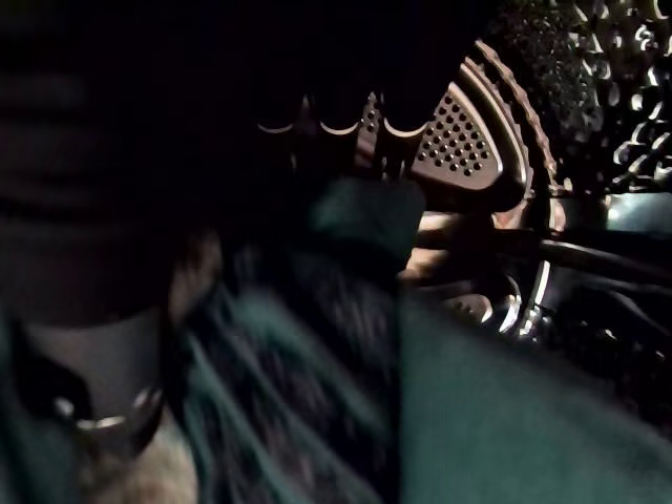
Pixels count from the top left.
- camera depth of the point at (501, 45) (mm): 358
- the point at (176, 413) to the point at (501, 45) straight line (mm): 454
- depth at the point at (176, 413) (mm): 74
